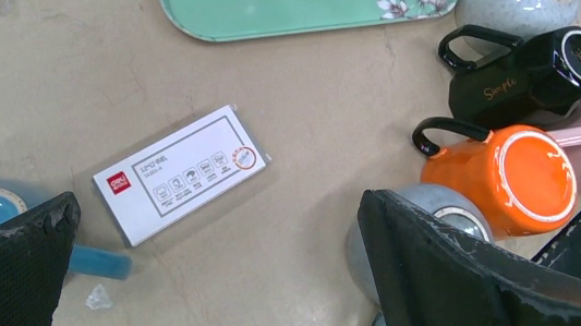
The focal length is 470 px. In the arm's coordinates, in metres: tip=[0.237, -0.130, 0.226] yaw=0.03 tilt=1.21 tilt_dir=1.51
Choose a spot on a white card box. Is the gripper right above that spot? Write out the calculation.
White card box: at (178, 172)
Where the gripper would land: (172, 259)
Offset right in the picture ≈ -0.002 m
Offset up in the picture ≈ 0.055 m
Picture right, in the arm's axes = (cos(yaw), sin(yaw)) = (cos(0.03), sin(0.03)) = (1.000, 0.030)
Picture up, in the arm's axes = (-sin(yaw), cos(yaw)) = (-0.030, 1.000)
Move = offset right × picture right + offset up × picture up = -0.002 × (1.000, 0.030) + 0.055 × (-0.030, 1.000) = (-0.004, 0.055) m
Target = tip + move = (0.237, -0.130) + (-0.004, 0.055) = (0.233, -0.075) m
Length of the move = √((-0.004)² + 0.055²) = 0.055 m
Lined up (within 0.02 m)? 0.055 ≥ 0.02, so no
